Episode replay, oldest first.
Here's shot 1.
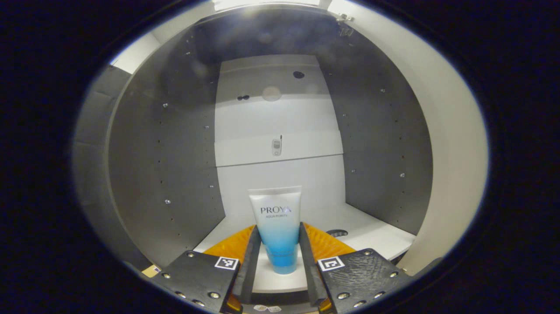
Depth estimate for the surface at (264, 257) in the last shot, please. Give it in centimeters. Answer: 16.4 cm.
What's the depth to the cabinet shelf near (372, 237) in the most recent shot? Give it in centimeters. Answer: 16.0 cm.
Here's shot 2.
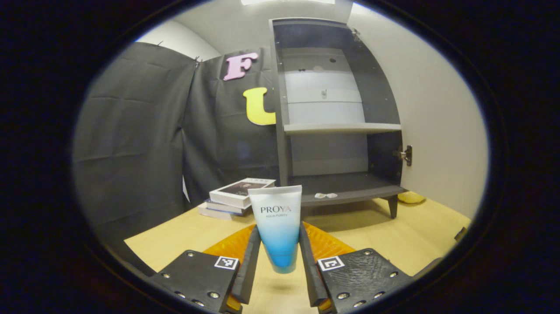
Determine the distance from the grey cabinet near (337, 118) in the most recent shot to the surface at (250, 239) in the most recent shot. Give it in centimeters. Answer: 61.8 cm.
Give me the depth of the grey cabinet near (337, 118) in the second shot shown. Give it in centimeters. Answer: 56.6 cm.
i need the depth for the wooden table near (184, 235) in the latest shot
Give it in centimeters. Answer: 31.1 cm.
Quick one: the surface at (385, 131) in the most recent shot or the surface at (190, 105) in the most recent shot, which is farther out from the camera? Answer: The surface at (190, 105) in the most recent shot.
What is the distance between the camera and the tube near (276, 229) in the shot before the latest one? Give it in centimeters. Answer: 11.7 cm.
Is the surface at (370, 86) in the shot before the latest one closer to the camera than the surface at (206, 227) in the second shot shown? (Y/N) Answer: Y.
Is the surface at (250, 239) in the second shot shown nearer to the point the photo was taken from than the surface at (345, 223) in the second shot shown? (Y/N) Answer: Y.
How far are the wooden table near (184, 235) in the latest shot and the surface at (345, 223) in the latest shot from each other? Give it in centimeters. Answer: 53.2 cm.
